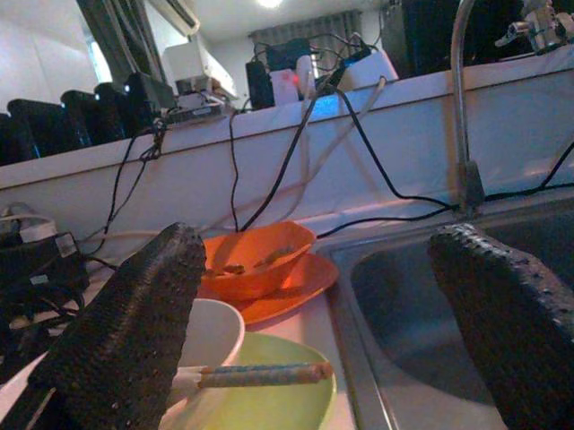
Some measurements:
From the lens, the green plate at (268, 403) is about 258 mm away.
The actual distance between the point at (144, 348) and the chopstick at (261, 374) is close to 106 mm.
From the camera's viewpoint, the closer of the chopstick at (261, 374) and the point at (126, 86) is the chopstick at (261, 374).
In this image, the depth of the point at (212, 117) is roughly 547 mm.
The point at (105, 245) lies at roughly 637 mm from the camera.
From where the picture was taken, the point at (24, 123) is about 629 mm away.
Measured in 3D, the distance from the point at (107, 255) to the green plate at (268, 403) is 493 mm.
